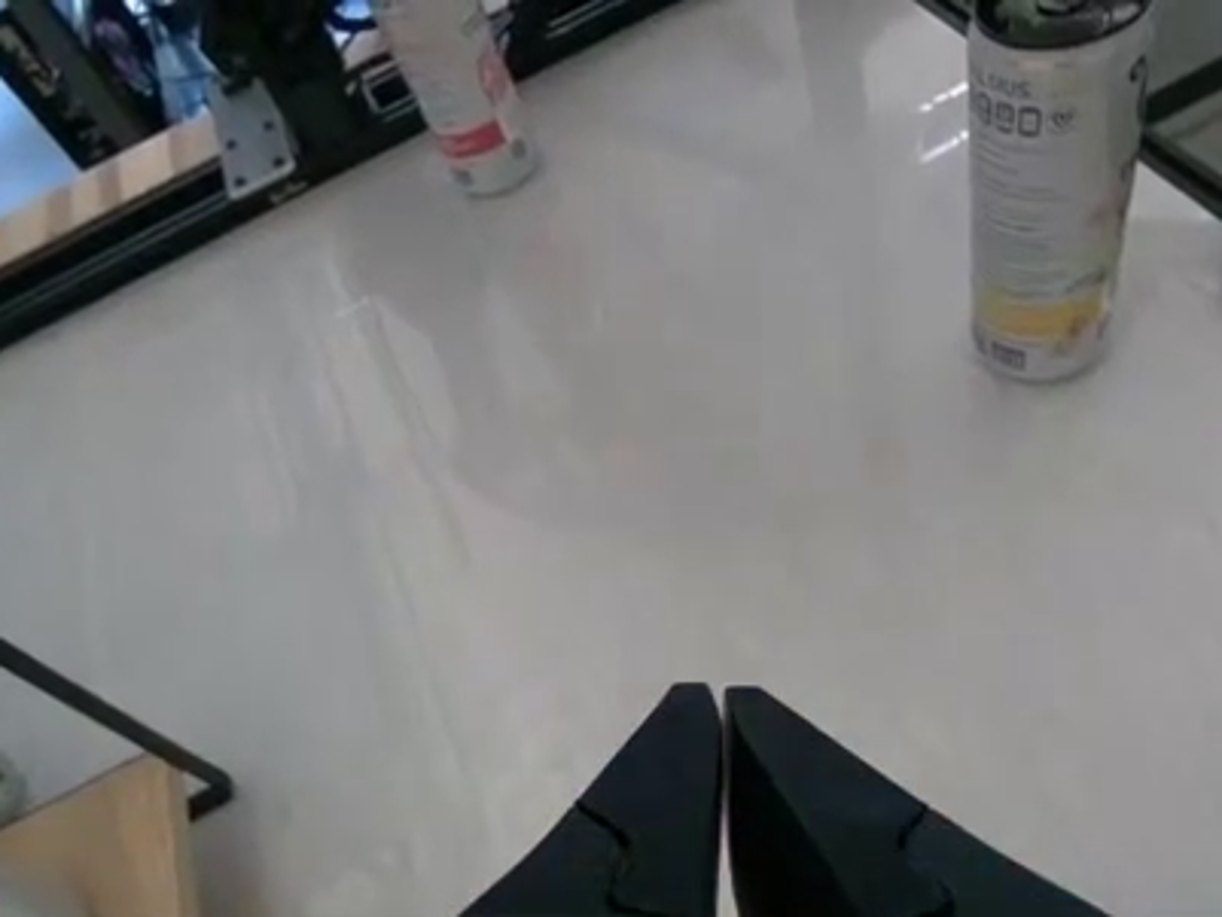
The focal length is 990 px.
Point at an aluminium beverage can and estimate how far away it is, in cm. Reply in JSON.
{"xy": [1058, 50], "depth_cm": 30.3}
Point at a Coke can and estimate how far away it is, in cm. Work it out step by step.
Pixel: (449, 89)
Edges: (421, 105), (505, 63)
Apparent span = √((505 − 421)² + (105 − 63)²) = 94 px
Real span ≈ 5.4 cm
Depth = focal length × real span / apparent span = 990 × 5.4 / 94 = 56.9 cm
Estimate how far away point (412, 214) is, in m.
0.635
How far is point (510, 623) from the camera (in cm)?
44.3
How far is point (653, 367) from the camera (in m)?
0.501
